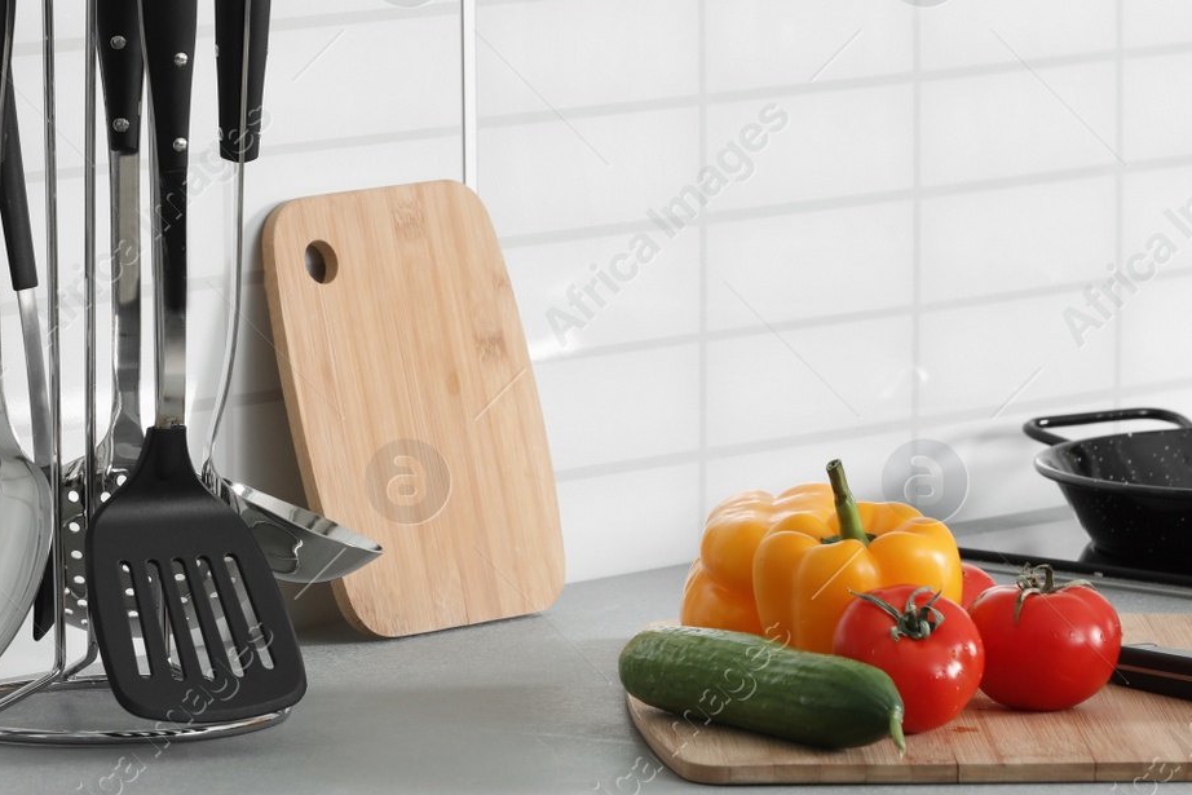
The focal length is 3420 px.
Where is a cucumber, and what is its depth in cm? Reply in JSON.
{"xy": [760, 687], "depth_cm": 133.4}
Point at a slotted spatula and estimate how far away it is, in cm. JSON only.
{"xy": [160, 516], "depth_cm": 138.6}
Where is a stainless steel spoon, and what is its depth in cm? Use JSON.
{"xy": [5, 480], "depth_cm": 141.0}
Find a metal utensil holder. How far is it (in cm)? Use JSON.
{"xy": [78, 490], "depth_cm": 143.7}
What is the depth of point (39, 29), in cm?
146.7
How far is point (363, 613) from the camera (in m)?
1.53
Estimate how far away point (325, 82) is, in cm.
155.5
